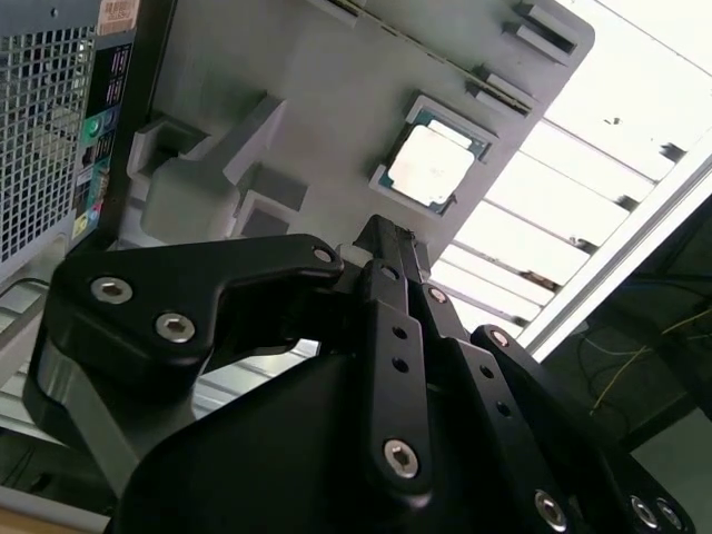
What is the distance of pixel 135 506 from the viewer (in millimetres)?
50

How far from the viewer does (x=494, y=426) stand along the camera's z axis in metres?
0.08

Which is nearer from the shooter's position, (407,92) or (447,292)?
(407,92)

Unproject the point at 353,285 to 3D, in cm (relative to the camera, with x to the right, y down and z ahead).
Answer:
(0.0, 0.6, 12.0)

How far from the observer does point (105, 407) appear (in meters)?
0.07

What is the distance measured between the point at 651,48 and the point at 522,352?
0.779ft

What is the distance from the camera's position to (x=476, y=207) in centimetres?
30.2

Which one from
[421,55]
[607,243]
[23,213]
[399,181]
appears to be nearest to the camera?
[23,213]

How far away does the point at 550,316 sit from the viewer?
0.36 meters

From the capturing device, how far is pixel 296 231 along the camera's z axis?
1.038 feet

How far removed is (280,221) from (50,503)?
983 mm

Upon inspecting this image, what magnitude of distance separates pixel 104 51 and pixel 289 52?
0.316 ft

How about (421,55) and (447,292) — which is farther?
(447,292)

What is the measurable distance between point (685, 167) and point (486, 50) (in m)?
0.16

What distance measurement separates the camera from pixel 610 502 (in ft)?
0.26

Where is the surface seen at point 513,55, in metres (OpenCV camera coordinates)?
(0.091, -0.119, 0.249)

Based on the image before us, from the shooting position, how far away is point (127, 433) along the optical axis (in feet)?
0.20
